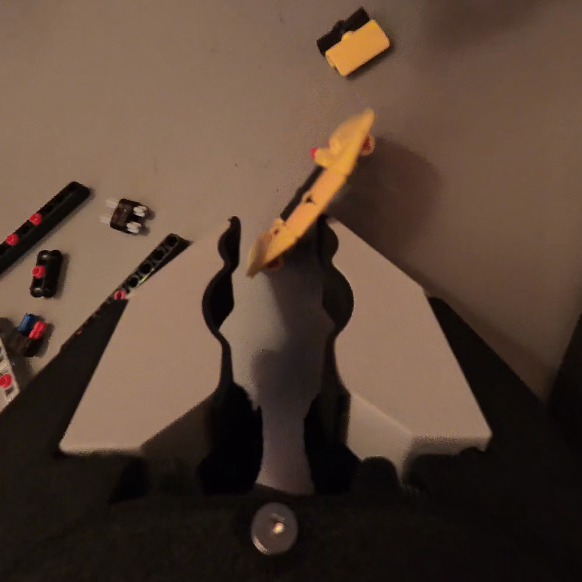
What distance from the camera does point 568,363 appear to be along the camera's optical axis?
121mm

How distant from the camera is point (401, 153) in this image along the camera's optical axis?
0.153 meters

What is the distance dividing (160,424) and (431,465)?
44 mm

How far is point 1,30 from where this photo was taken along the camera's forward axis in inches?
9.51

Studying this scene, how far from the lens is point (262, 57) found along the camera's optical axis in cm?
18.0

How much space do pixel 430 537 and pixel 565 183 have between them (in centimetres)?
13.2

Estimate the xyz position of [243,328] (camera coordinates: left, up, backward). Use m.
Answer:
(0.020, -0.014, -0.158)

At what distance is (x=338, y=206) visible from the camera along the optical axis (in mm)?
157

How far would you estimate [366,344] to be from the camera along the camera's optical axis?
0.274ft

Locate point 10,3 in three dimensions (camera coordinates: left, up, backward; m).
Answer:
(0.191, 0.196, -0.244)

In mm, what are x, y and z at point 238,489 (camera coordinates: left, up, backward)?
(19, -69, -146)

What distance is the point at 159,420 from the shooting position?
0.224 ft

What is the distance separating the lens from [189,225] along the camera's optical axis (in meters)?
0.174

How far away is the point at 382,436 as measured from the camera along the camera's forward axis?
6.9cm
